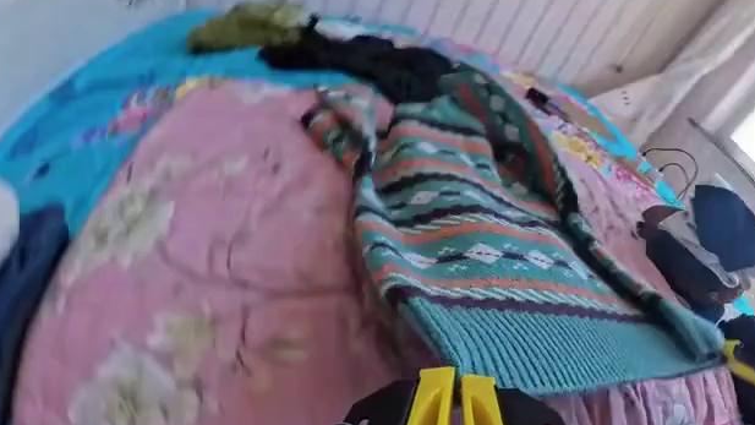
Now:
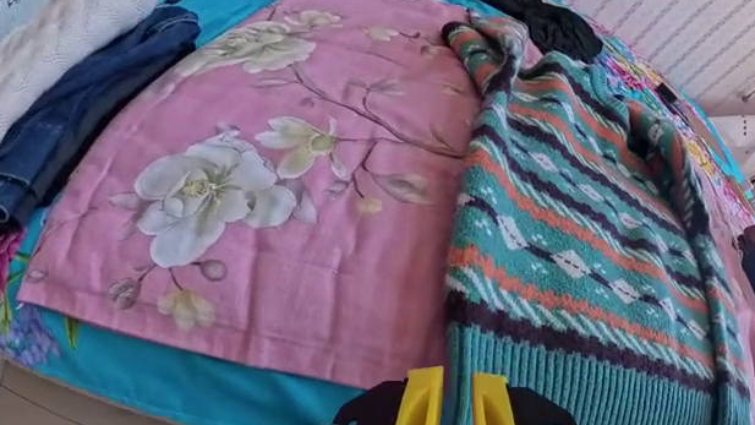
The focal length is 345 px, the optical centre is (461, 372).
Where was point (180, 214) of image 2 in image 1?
out of view
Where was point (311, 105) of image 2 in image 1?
[183, 291]
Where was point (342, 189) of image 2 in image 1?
[231, 372]
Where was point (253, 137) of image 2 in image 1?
[146, 344]
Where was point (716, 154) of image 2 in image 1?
[602, 138]
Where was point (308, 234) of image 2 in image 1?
[218, 424]
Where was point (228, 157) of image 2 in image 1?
[132, 372]
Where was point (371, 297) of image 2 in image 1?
out of view
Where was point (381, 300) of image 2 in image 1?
out of view
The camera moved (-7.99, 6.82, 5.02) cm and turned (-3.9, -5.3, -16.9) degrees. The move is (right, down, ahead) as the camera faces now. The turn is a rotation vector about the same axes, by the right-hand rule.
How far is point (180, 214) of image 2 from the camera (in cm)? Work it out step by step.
Same point in image 1: out of view, so can't triangulate
Estimated depth: about 18.6 cm
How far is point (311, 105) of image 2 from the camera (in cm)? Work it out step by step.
Same point in image 1: (183, 291)
Lens distortion: too large to triangulate
Estimated depth: about 25.1 cm
